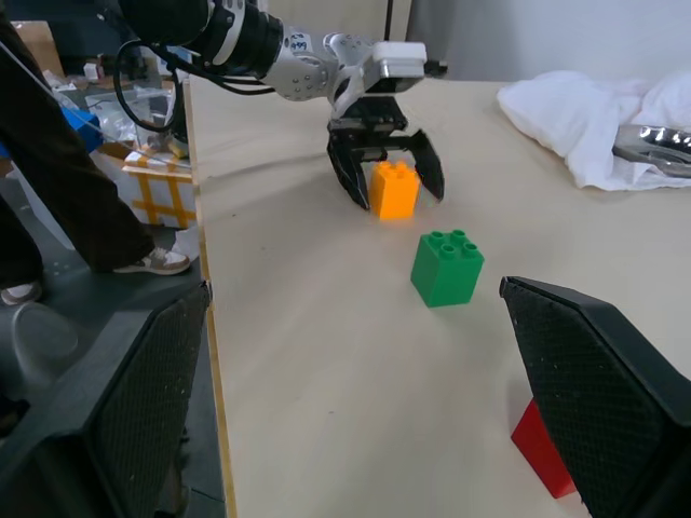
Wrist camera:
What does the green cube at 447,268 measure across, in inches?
Around 1.7 inches.
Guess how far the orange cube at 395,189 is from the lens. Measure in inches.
Around 13.9 inches.
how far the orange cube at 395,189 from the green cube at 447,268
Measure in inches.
Around 4.4 inches.
